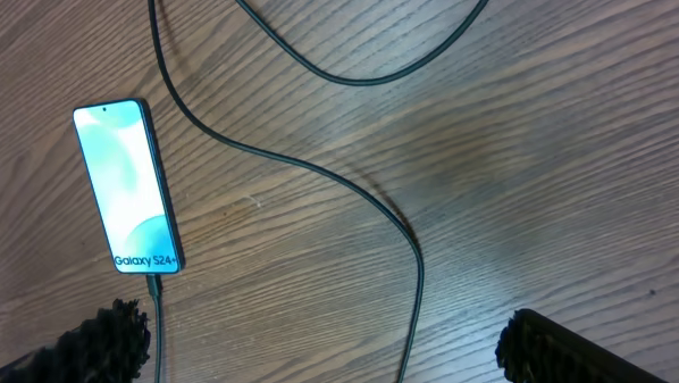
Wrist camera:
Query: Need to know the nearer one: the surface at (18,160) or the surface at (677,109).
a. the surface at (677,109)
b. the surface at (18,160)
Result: a
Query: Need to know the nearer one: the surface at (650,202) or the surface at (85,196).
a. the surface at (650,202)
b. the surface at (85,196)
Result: a
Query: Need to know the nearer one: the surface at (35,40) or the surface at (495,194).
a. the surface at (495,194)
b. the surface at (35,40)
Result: a
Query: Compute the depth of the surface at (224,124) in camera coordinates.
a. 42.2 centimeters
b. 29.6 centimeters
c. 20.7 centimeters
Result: b
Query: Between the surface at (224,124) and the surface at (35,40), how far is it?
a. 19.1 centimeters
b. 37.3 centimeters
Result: a
